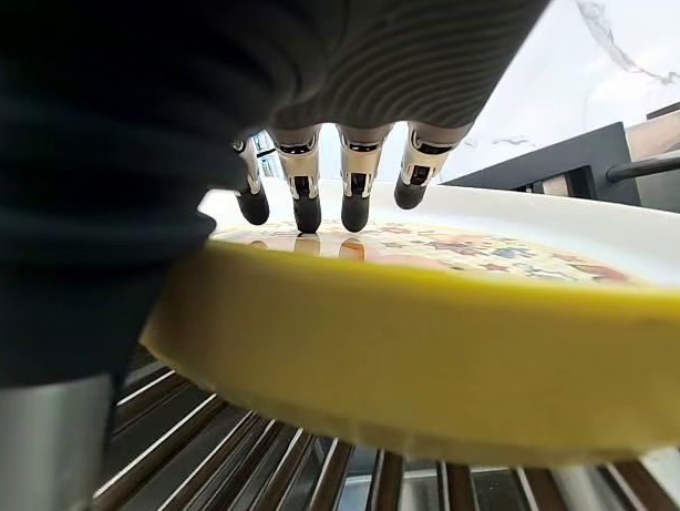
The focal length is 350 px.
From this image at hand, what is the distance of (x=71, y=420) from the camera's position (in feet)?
0.15

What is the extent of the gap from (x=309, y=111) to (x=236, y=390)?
5.9 centimetres

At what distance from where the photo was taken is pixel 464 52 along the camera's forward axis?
0.06m

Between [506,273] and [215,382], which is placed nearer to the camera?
[215,382]

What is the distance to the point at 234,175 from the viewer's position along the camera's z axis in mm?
66

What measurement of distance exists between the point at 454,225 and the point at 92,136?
0.17 meters

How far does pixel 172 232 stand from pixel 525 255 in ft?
0.47

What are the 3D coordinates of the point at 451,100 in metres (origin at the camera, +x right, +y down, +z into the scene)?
(0.023, -0.032, 0.077)

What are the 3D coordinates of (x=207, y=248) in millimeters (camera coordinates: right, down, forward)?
(-24, -1, 63)

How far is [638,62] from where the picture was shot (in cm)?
35.7

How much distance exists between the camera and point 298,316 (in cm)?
5.8

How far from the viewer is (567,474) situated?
7.4 cm

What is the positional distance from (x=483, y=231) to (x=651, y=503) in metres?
0.12

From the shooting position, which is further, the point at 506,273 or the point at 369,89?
the point at 506,273

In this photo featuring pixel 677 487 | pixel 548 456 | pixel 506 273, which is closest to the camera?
pixel 548 456

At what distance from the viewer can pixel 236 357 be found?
61mm

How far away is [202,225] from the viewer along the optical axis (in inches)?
2.38

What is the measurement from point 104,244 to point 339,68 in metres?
0.05

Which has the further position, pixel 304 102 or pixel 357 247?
pixel 357 247

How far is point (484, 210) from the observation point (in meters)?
0.18

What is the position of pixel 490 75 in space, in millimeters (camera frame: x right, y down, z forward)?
(29, -34, 71)

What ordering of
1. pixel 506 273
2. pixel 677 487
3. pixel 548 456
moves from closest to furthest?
pixel 548 456 → pixel 677 487 → pixel 506 273

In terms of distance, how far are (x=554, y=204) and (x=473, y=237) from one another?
1.44 inches
